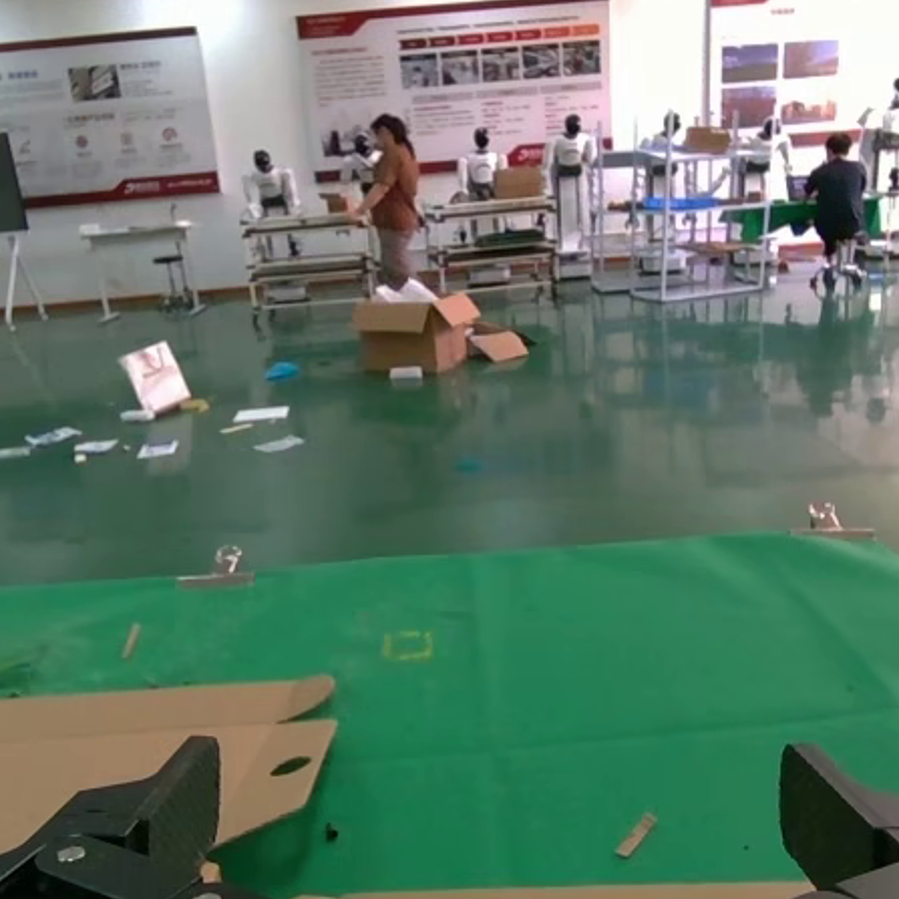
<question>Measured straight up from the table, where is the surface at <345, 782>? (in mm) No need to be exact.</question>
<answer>About 0 millimeters</answer>
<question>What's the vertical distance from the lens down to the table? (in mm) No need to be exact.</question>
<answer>About 341 millimeters</answer>
